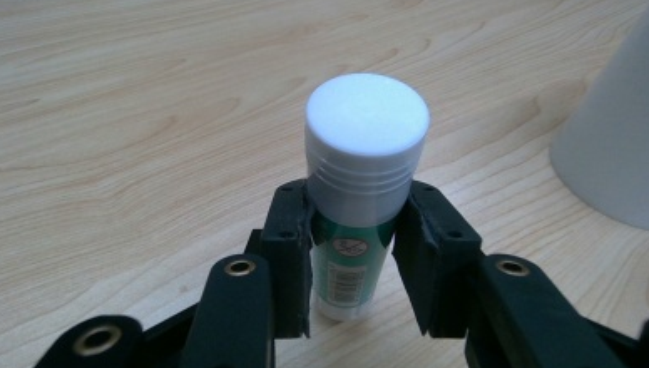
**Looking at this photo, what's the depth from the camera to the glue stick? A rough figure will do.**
7 cm

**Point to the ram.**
I'd need a view that shows the ram, and this one doesn't.

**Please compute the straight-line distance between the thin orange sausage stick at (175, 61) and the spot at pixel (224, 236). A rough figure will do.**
I don't see a thin orange sausage stick.

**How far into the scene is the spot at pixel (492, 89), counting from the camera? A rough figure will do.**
26 cm

